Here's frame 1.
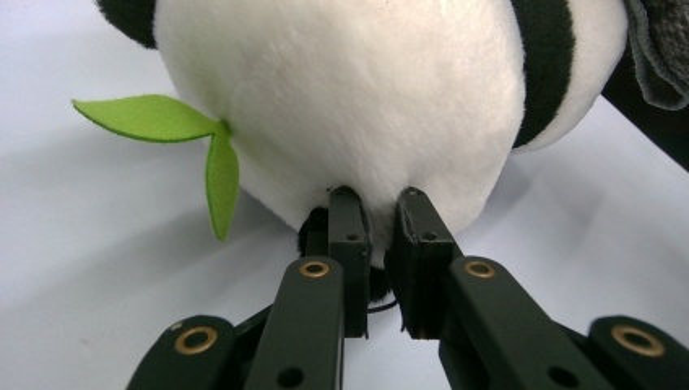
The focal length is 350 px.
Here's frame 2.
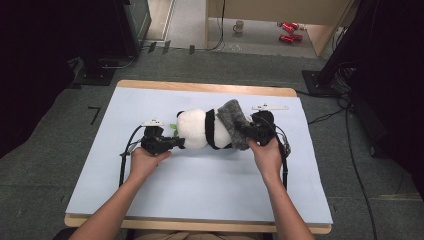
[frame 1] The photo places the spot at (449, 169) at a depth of 10.0 cm.
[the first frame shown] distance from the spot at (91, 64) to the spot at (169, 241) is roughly 9.6 cm
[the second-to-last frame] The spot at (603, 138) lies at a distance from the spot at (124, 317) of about 43.9 cm.
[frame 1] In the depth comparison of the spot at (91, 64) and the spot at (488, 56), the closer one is the spot at (488, 56).
